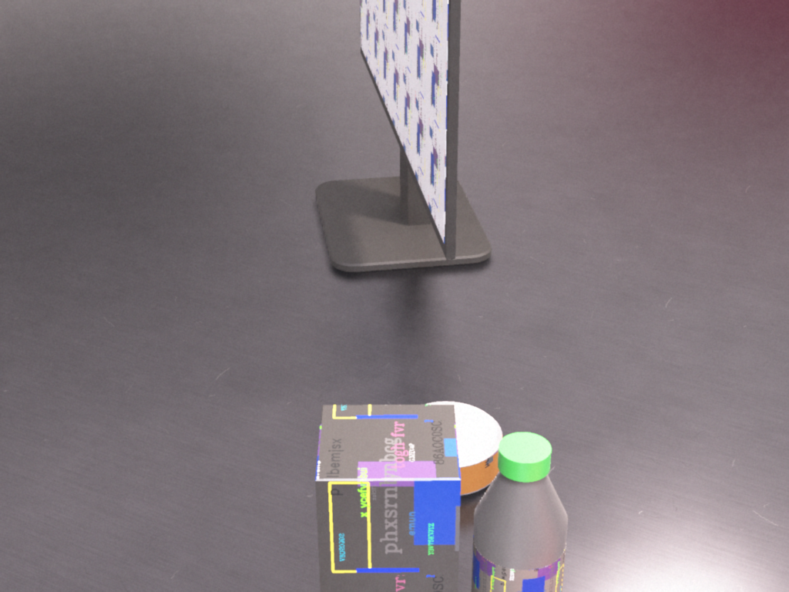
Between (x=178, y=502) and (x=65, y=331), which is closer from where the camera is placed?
(x=178, y=502)

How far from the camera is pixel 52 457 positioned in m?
0.955

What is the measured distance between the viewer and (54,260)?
125.5 centimetres

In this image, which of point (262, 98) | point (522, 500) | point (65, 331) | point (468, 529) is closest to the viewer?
point (522, 500)

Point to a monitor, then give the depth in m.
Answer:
(427, 139), 1.073 m

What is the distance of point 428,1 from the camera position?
101.2 cm

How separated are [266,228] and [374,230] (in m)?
0.122

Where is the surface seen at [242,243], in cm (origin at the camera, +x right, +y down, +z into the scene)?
(-16.3, -5.6, 128.8)

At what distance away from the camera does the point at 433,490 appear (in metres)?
0.606

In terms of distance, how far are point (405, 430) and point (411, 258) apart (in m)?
0.604

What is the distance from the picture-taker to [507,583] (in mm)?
700

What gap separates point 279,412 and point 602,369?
0.288m

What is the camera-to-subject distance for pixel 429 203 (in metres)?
1.088

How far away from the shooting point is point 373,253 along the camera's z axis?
1.243 meters

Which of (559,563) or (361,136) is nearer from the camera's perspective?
(559,563)

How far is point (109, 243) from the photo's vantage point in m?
1.289

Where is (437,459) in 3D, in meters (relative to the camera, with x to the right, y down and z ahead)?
(0.022, 0.084, 0.617)

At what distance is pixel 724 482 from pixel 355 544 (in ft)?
1.329
